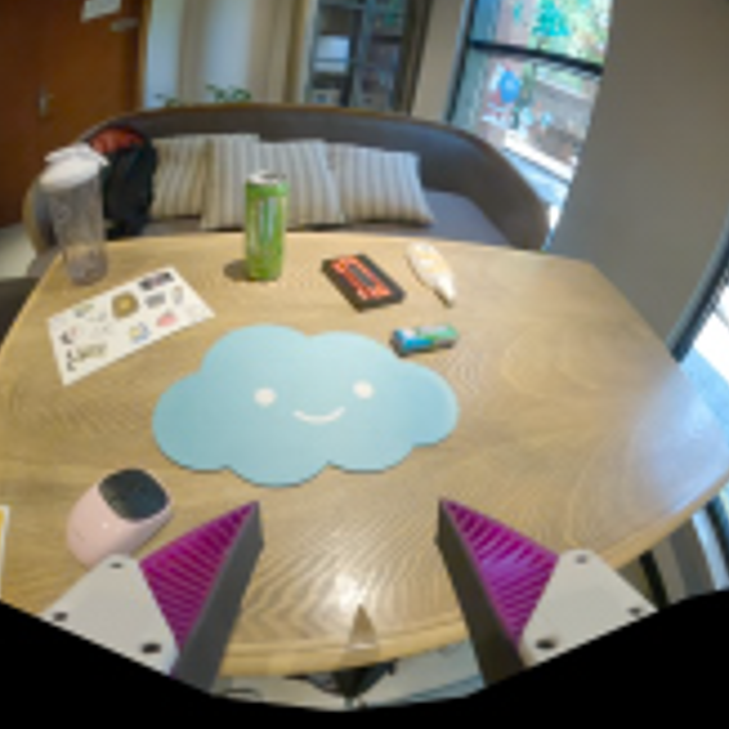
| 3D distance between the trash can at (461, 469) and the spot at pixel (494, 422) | Not found. |
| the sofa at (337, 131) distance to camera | 1358 millimetres. |
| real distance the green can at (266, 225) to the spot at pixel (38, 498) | 427 millimetres. |
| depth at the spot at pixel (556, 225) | 1381 millimetres. |
